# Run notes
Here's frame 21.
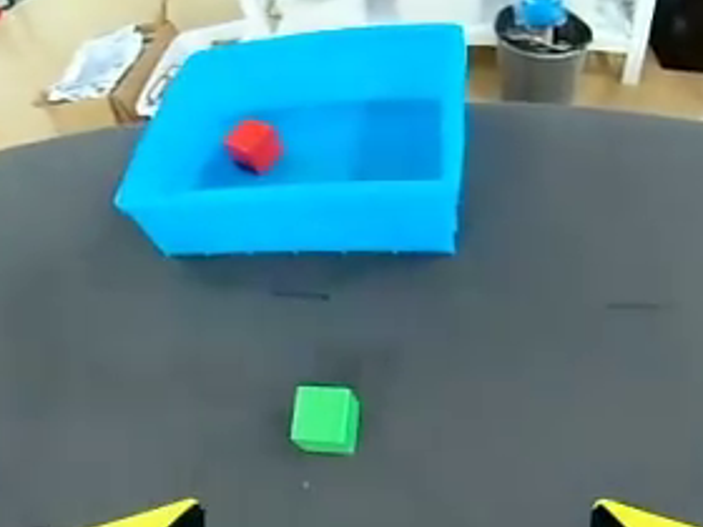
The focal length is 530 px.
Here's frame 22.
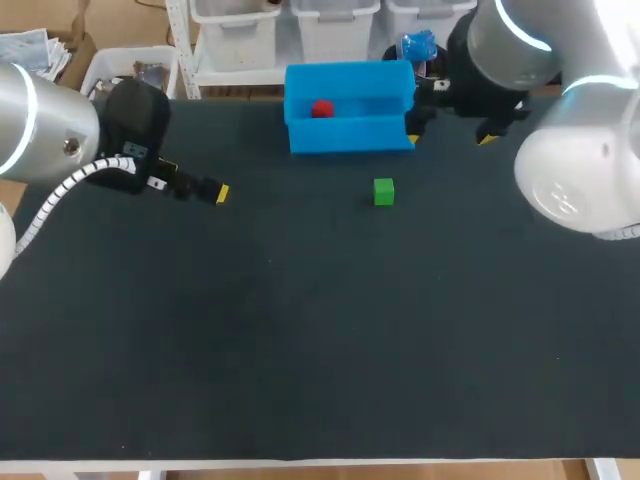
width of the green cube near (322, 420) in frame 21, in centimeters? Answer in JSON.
{"result_cm": 3.7}
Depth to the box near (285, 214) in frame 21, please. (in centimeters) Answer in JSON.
{"result_cm": 30.9}
